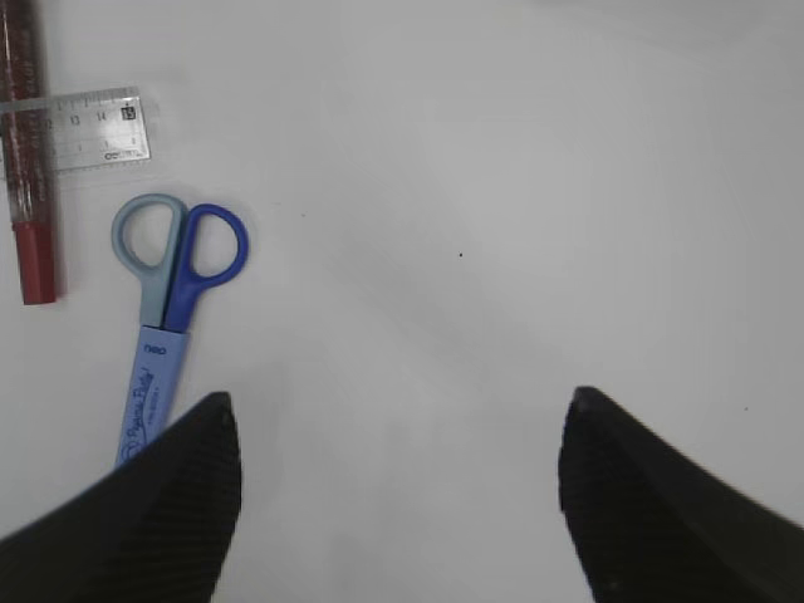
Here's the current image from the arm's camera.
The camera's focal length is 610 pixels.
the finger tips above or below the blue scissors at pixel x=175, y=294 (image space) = below
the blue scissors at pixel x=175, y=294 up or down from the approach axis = down
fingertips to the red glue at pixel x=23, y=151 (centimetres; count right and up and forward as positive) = [-14.2, +1.8, +14.4]
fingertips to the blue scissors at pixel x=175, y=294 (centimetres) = 16.6
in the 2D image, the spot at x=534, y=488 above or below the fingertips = below
